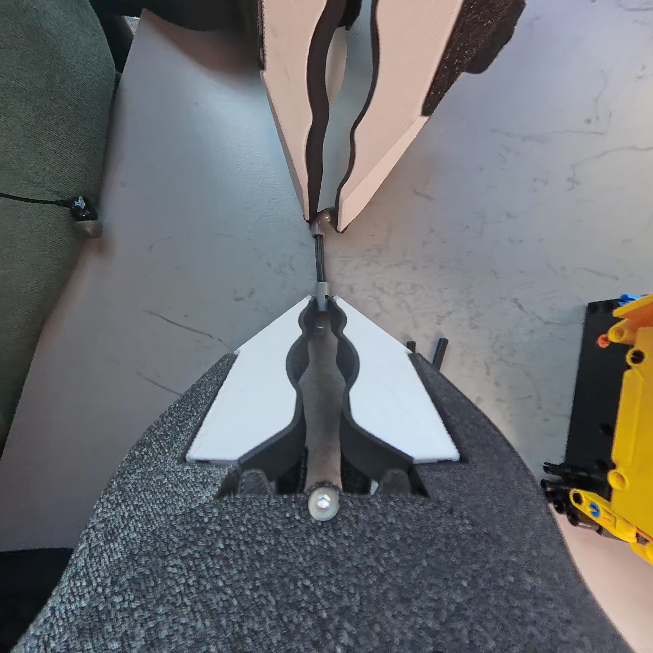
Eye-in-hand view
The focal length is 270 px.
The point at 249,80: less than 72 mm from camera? no
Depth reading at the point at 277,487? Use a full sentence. The camera is separated from the point at 277,487 by 151 mm.
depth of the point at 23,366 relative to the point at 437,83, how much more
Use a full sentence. In this image, the point at 23,366 is behind the point at 437,83 by roughly 74 mm.
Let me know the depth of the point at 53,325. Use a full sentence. The point at 53,325 sits 168 mm from the camera.
